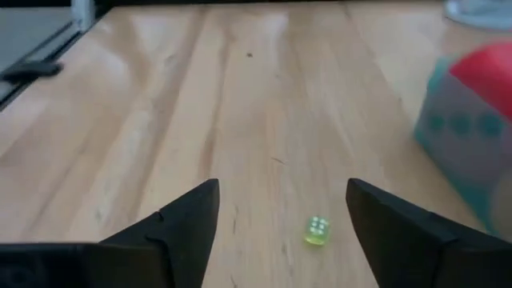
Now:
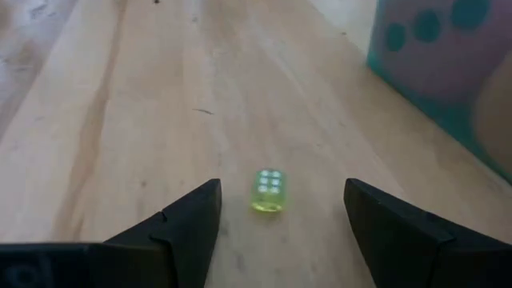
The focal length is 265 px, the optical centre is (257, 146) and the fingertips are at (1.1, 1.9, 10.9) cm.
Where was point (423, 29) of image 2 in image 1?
[457, 125]
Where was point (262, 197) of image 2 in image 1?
[312, 235]
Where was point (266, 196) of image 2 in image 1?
[315, 235]
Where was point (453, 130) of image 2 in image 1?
[474, 207]
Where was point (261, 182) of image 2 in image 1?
[312, 224]
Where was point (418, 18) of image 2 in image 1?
[454, 116]
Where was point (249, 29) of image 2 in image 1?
[318, 88]
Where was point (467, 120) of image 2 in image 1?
[485, 203]
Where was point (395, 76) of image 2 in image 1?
[434, 152]
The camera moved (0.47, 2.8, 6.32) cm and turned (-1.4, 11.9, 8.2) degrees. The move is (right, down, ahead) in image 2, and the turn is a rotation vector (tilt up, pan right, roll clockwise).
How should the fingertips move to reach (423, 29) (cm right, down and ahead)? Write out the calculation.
Match in image 1: (457, 125)
Lens distortion: small
Corrected for the turn = (457, 125) rotated by (1.4, -11.9, -8.2) degrees = (377, 100)
Disparity in y = 100 - 29 = 71 px
Pixels from centre = 100 - 146 = -46 px
Depth = (focal length * move down - pixels from centre * move ahead) / disparity = (265 * 2.8 - (-46) * 6.32) / 71 = (742 - (-290.72)) / 71 = 1032.72 / 71 = 14.5 cm
Right of the camera ≈ 9.2 cm
Down from the camera ≈ -6.5 cm
From the fingertips = (right, down, depth) - fingertips = (9.2, -6.5, 14.5) - (1.1, 1.9, 10.9) = (8.1, -8.4, 3.6) cm
Between the fingers? no
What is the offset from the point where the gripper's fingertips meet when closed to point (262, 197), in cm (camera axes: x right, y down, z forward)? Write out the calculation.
Match in image 1: (312, 235)
Lens distortion: small
Corrected for the turn = (312, 235) rotated by (1.4, -11.9, -8.2) degrees = (267, 221)
Disparity in y = 221 - 197 = 24 px
Pixels from centre = 221 - 146 = 75 px
Depth = (focal length * move down - pixels from centre * move ahead) / disparity = (265 * 2.8 - 75 * 6.32) / 24 = (742 - 474) / 24 = 268 / 24 = 11.2 cm
Right of the camera = (x - centre x) * depth / focal length = (262 - 257) * 11.2 / 265 = 0.2 cm
Down from the camera = (y - centre y) * depth / focal length = (197 - 146) * 11.2 / 265 = 2.2 cm
From the fingertips = (right, down, depth) - fingertips = (0.2, 2.2, 11.2) - (1.1, 1.9, 10.9) = (-0.9, 0.3, 0.3) cm
Between the fingers? yes
